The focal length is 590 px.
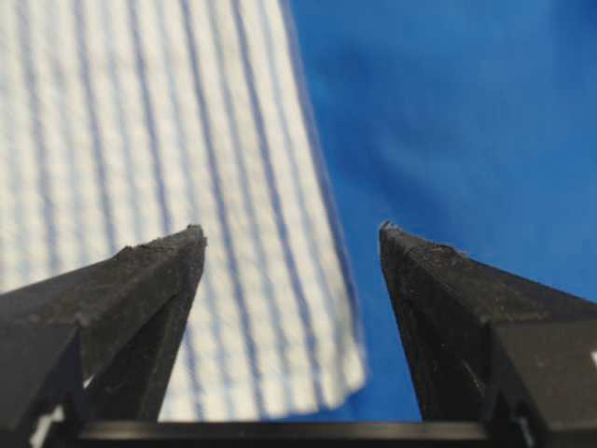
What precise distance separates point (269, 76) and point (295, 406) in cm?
16.4

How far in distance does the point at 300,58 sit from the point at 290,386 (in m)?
0.165

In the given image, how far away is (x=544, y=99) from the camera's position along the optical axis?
1.022 ft

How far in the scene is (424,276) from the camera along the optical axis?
0.374 ft

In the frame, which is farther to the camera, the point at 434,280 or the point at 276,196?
the point at 276,196

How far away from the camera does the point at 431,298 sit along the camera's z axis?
110 mm

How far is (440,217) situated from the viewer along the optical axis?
0.286 m

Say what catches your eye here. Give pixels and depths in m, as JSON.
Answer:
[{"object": "towel", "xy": [140, 139], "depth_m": 0.291}]

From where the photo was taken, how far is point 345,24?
0.319 metres

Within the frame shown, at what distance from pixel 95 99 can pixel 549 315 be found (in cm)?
25.8

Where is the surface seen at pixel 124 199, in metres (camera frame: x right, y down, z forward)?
(-0.079, -0.010, 0.284)

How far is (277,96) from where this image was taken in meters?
0.303

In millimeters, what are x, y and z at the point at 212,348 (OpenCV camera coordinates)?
(-35, 59, 271)

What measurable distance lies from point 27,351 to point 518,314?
0.067m

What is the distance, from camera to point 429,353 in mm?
125

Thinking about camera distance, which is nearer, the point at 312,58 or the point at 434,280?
the point at 434,280

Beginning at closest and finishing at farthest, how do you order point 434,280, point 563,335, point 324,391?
point 563,335
point 434,280
point 324,391

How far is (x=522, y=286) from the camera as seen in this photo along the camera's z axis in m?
0.099
